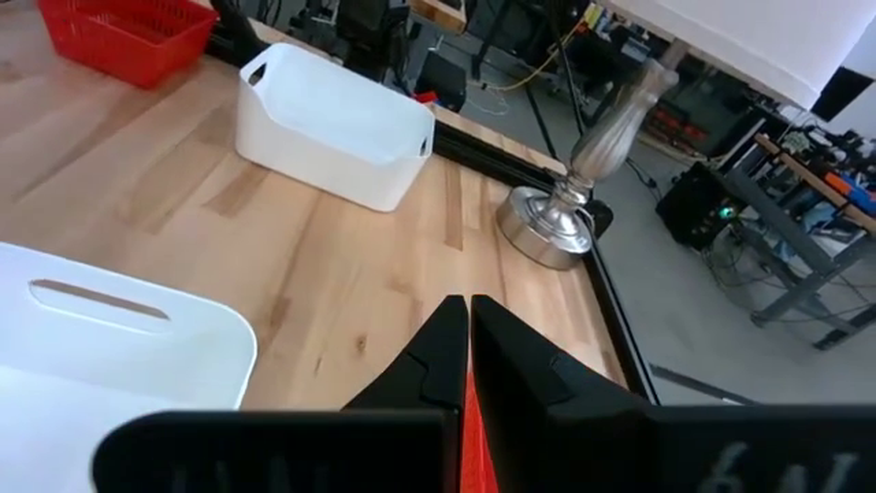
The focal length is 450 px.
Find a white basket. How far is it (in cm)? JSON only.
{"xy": [330, 107], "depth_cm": 53.2}
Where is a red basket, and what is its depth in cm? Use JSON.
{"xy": [134, 39], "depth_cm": 42.5}
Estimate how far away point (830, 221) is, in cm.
291.3
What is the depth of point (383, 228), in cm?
47.2
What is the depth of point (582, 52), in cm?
434.7
